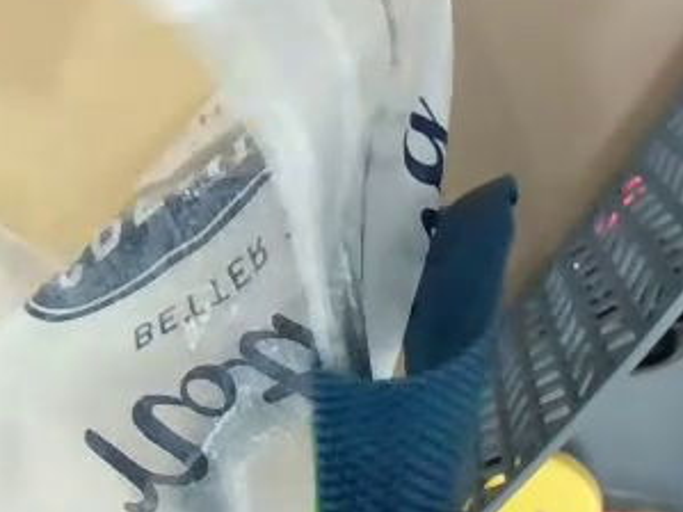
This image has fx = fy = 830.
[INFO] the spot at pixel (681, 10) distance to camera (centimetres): 34
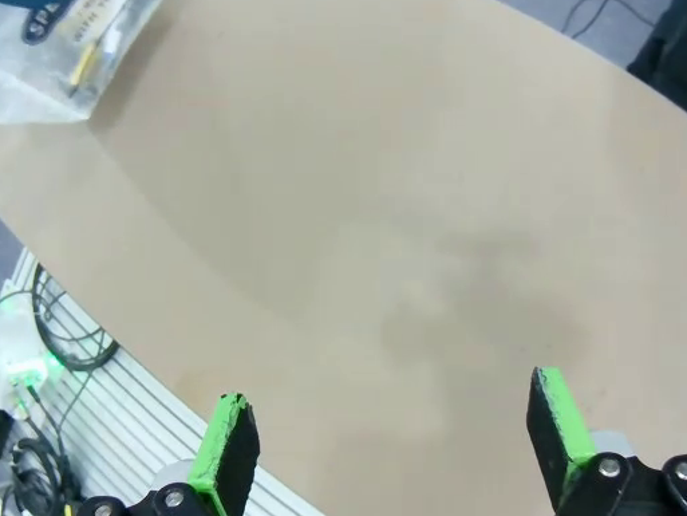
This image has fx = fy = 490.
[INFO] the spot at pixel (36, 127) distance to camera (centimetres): 63
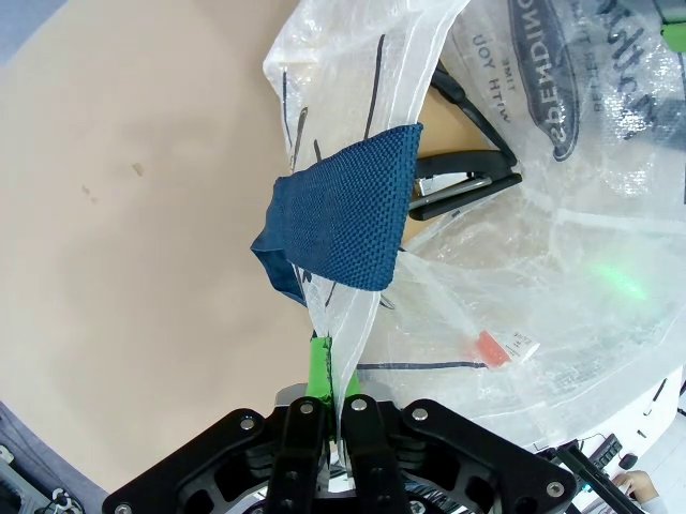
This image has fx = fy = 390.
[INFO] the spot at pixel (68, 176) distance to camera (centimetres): 30
